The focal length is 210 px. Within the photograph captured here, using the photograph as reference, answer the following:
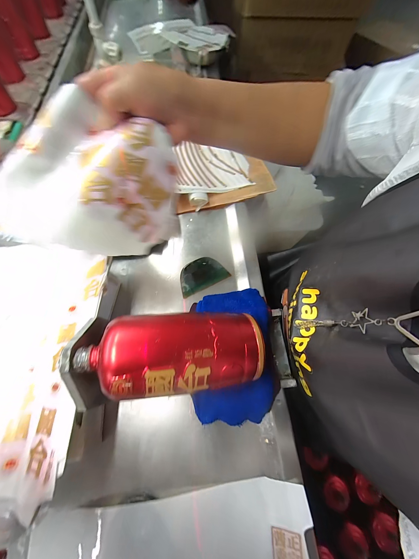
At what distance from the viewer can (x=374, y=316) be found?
0.597 feet

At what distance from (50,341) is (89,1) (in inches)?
34.91

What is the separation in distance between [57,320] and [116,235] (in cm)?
16.6

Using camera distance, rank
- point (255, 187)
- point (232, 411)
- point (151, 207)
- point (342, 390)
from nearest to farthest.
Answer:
1. point (342, 390)
2. point (151, 207)
3. point (232, 411)
4. point (255, 187)

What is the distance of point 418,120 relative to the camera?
0.176 meters

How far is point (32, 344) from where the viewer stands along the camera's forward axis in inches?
10.83

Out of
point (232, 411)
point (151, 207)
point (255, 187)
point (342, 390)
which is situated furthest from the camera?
point (255, 187)

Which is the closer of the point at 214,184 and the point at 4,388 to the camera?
the point at 4,388

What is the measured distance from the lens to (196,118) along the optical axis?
0.729 ft

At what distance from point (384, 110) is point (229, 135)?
0.153 m

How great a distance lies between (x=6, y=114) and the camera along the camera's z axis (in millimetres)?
526

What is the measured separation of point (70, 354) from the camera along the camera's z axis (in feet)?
0.653

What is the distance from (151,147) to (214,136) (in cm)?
8.6

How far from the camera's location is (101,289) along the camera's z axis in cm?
28.0

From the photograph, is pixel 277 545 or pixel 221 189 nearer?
pixel 277 545

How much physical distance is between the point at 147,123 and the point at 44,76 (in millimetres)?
768

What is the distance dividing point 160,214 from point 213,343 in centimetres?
15.6

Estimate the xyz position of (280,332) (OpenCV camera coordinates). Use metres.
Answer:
(0.106, 0.079, 0.315)

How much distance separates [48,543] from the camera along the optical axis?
0.252 metres

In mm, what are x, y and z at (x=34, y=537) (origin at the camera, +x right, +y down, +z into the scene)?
(-218, 321, 254)

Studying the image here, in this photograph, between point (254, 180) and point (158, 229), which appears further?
point (254, 180)

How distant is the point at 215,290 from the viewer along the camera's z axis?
1.180 feet

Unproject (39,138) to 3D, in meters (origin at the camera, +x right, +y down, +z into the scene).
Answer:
(-0.160, -0.133, 0.185)
